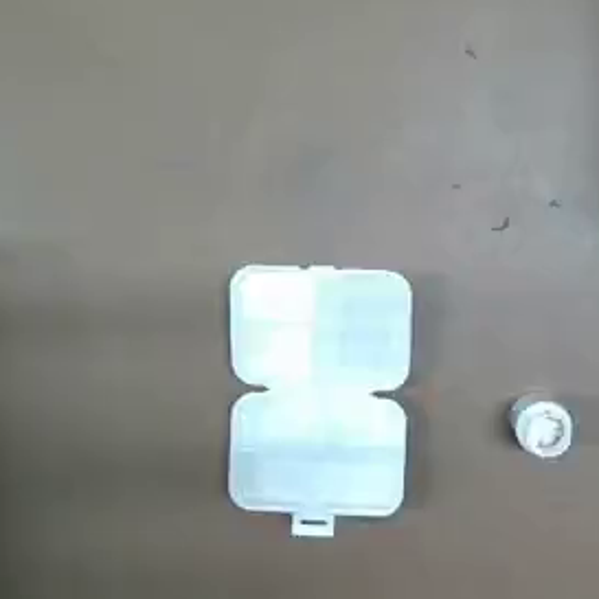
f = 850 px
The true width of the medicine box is 10cm.
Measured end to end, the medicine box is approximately 16cm.
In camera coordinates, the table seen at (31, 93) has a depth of 51cm.
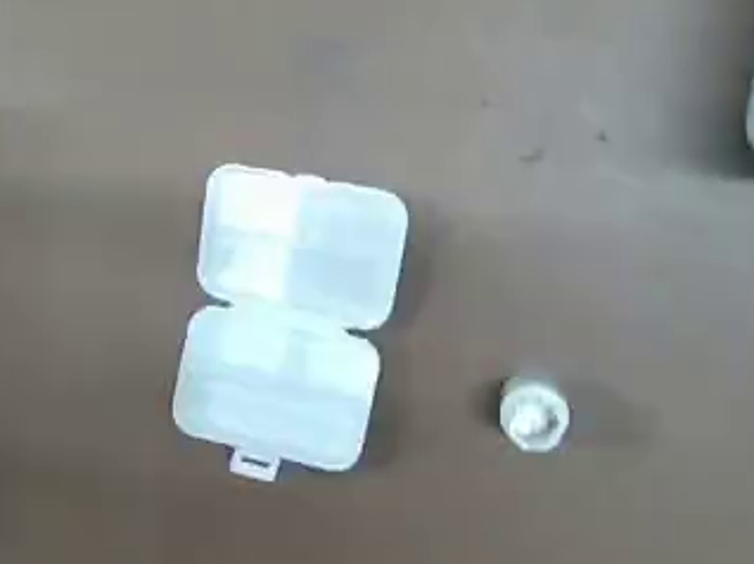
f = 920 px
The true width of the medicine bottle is 4cm.
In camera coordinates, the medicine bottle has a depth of 45cm.
